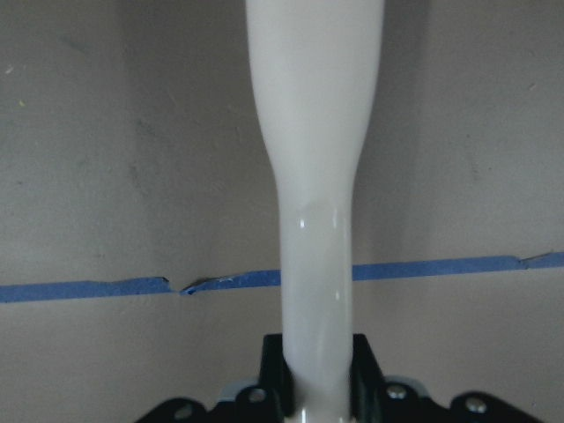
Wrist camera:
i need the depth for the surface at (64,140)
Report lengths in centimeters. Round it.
18 centimeters
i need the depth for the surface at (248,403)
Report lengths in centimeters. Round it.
11 centimeters
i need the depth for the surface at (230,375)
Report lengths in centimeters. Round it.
24 centimeters
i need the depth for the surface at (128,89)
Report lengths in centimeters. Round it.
17 centimeters
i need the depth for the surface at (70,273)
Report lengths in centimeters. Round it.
20 centimeters
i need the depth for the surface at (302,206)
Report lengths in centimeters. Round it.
13 centimeters
